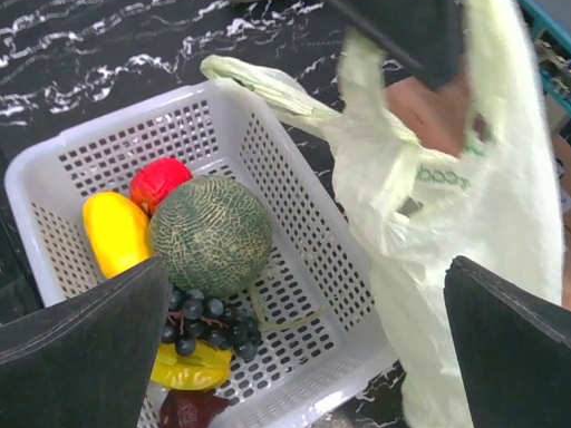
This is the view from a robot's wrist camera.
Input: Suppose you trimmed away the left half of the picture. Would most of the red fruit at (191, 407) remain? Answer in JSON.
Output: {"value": "no"}
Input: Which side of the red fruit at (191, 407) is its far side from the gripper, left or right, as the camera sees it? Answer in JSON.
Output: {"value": "left"}
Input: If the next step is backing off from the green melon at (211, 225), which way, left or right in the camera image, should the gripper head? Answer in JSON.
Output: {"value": "right"}
